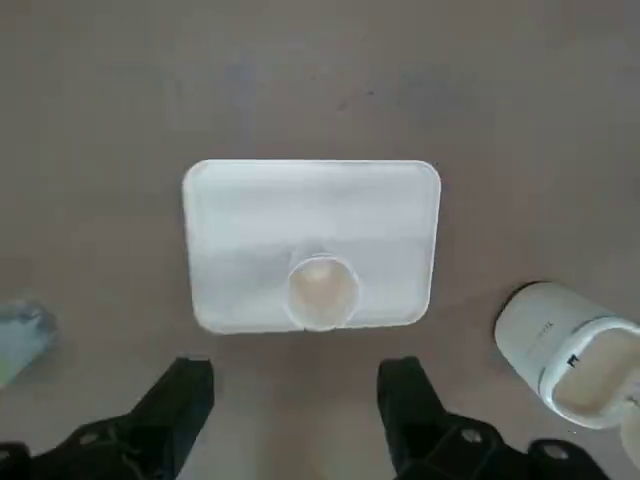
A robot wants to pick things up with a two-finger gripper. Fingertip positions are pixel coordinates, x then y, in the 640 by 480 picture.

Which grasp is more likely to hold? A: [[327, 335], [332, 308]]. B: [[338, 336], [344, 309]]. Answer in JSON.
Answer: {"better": "A", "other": "slips"}

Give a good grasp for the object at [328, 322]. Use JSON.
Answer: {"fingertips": [[308, 331], [317, 309]]}

